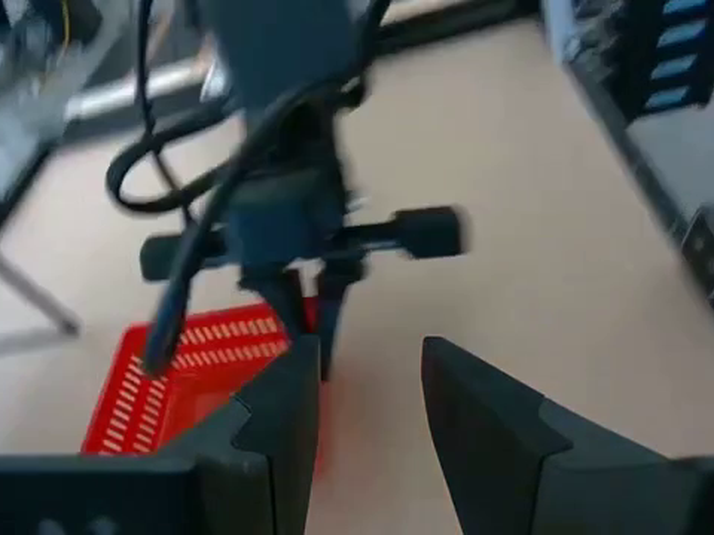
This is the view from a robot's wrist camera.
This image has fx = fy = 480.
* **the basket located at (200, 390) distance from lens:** 362 millimetres
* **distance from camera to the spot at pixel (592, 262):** 361 millimetres
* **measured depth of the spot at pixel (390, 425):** 318 millimetres
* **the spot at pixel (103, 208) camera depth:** 579 millimetres
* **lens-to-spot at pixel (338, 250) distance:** 275 millimetres
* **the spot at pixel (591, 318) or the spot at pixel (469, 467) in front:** the spot at pixel (469, 467)
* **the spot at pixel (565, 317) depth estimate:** 338 millimetres
